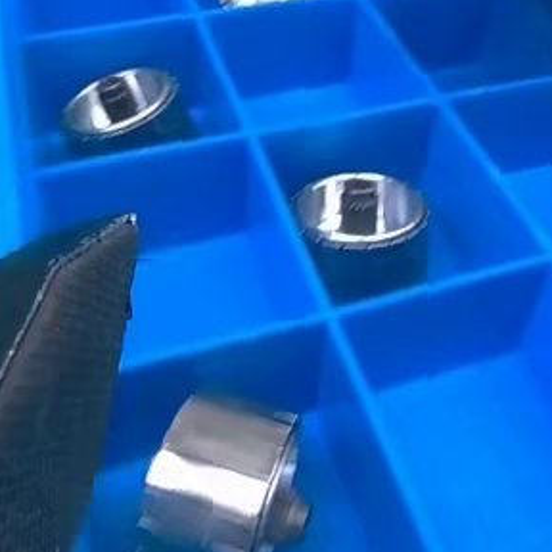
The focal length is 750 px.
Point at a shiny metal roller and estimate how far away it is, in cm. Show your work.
Position in the image: (221, 503)
Edge pixels: (144, 486), (309, 513)
Apparent span = sqrt((309 - 144)^2 + (513 - 486)^2) = 167 px
Real span: about 3.0 cm
Depth = focal length * real span / apparent span = 750 * 3.0 / 167 = 13.5 cm
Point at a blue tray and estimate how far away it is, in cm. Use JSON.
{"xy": [503, 472], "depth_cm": 16.2}
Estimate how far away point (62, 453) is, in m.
0.075
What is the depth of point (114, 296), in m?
0.095
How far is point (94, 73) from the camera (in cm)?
22.8
